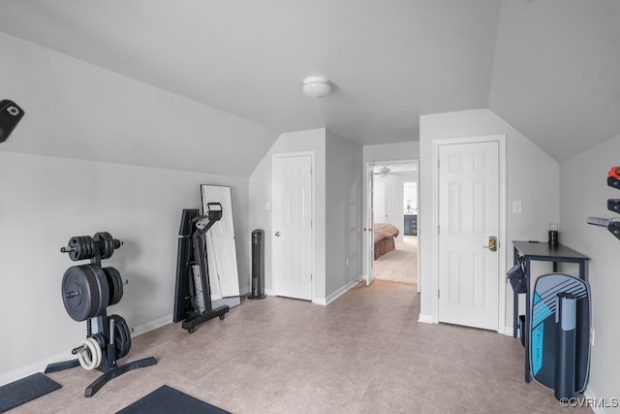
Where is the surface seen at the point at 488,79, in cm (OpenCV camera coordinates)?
(147, -105, 276)

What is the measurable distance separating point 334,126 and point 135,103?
7.85 ft

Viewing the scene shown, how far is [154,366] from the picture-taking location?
9.40 feet

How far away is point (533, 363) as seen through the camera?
2549 millimetres

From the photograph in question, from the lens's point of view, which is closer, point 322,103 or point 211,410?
point 211,410

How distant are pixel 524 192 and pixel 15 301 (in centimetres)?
473

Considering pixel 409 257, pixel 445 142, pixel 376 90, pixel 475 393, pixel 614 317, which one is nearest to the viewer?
pixel 614 317

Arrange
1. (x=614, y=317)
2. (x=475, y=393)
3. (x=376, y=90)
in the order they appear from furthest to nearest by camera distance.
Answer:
(x=376, y=90) > (x=475, y=393) > (x=614, y=317)

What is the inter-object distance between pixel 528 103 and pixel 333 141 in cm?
263

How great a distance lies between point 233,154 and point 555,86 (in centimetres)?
351

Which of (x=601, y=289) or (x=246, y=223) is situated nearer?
(x=601, y=289)

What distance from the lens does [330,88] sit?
2932 millimetres

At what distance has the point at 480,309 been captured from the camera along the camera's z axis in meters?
3.70

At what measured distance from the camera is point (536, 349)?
253 cm

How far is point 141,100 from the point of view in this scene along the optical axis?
3002 mm

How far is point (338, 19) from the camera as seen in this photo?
1906mm

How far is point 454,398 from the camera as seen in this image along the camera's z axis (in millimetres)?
2404

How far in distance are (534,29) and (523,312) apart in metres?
2.94

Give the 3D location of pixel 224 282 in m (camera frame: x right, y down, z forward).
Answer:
(-1.12, 0.98, 4.37)

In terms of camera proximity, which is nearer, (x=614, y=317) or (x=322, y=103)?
(x=614, y=317)

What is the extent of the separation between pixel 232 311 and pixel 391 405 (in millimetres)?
2504

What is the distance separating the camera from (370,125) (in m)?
4.35

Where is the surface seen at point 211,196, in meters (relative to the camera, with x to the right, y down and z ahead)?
(-1.27, -0.14, 4.34)
